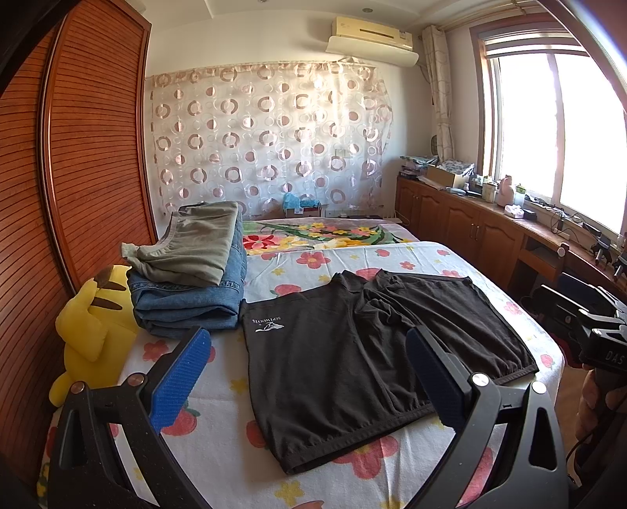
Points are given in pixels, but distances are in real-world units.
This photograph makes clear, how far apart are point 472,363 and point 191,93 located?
238.1cm

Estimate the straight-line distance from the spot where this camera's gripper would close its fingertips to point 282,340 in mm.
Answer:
189

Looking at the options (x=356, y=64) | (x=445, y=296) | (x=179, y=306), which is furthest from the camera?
(x=356, y=64)

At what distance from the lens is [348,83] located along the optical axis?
66.91 inches

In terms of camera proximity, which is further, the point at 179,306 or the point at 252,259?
the point at 252,259

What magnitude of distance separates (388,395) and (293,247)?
0.953 metres

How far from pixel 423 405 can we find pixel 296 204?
1.929 m

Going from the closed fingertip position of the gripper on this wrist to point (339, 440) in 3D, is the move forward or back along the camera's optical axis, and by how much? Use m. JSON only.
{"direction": "forward", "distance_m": 0.049}

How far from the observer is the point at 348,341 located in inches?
11.56

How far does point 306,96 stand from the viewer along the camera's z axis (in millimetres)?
1722

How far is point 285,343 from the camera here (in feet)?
0.987

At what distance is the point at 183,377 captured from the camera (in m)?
0.079

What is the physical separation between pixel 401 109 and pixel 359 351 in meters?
2.389

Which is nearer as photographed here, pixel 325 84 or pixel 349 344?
pixel 349 344

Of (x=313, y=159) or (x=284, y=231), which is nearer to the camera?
(x=284, y=231)

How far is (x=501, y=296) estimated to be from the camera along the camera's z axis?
1.216 feet

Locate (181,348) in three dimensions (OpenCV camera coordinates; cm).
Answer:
(-5.1, 3.4, 8.4)

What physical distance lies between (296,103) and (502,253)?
193.4 cm

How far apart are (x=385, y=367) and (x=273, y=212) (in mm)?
1989

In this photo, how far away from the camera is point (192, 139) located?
1709 millimetres

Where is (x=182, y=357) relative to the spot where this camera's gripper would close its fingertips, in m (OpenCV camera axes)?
(-0.049, 0.001, -0.050)

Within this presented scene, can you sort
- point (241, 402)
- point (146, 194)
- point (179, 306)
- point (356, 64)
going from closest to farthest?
point (241, 402)
point (179, 306)
point (146, 194)
point (356, 64)

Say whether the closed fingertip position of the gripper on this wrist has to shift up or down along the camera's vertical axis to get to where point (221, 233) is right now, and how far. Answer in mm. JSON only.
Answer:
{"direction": "up", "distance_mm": 82}

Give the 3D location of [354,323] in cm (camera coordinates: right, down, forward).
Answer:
(6.4, 8.2, 32.3)

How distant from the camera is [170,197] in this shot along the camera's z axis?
189.0 centimetres

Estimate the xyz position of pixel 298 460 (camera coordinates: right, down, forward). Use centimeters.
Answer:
(-0.8, 16.7, 15.7)

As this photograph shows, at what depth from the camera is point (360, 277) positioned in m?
0.432
